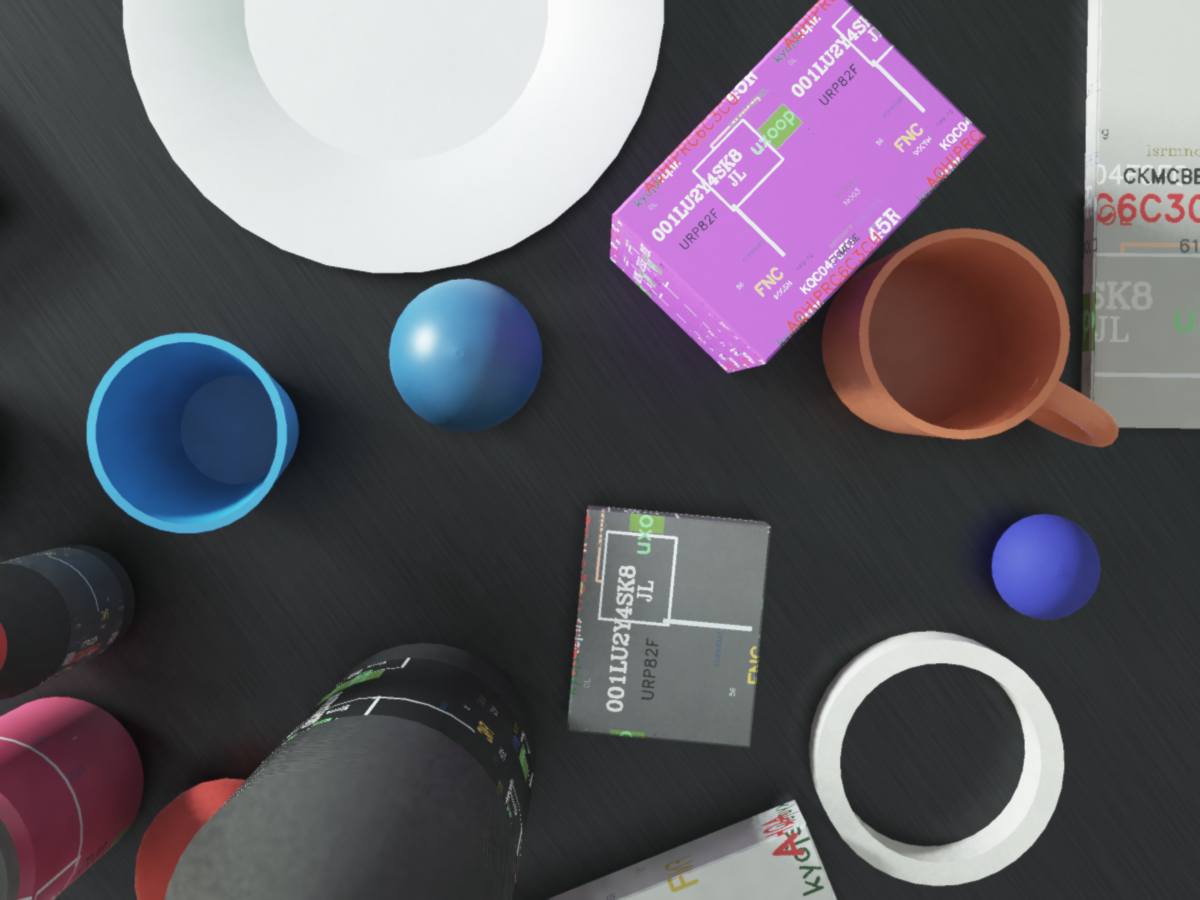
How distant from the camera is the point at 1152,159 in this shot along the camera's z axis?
0.655 meters

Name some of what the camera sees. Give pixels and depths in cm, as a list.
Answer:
- box [669,626]: 64.6 cm
- ball [465,355]: 61.5 cm

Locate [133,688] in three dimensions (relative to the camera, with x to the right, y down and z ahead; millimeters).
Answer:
(-183, 93, 676)

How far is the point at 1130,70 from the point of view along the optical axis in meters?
0.654

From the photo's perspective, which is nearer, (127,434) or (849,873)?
(127,434)

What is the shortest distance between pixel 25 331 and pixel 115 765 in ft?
0.564

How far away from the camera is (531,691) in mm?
675

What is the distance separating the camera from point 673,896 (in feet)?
2.090

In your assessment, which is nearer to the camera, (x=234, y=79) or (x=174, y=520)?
(x=174, y=520)

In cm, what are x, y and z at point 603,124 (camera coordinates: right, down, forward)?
(0.1, -12.4, 65.6)

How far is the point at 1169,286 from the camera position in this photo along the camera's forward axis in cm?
65.7

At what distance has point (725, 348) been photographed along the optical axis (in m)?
0.586

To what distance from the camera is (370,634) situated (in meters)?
0.675

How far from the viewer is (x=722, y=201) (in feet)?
1.686

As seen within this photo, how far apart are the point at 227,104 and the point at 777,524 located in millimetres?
266

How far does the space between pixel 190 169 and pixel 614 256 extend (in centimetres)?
16.5

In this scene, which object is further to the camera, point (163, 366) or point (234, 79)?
point (234, 79)

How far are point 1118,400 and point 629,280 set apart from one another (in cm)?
19.2
